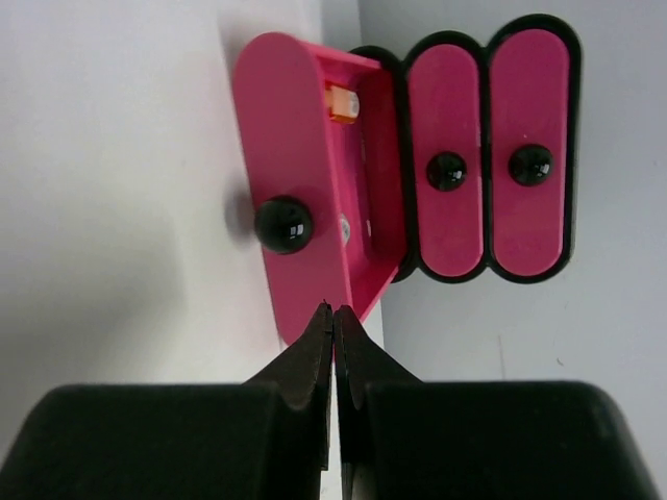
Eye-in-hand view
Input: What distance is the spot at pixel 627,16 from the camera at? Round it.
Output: 0.41 metres
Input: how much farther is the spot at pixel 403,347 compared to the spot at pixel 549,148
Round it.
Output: 0.28 metres
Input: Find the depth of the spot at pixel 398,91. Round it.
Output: 0.32 metres
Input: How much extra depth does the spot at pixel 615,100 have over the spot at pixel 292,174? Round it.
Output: 0.22 metres
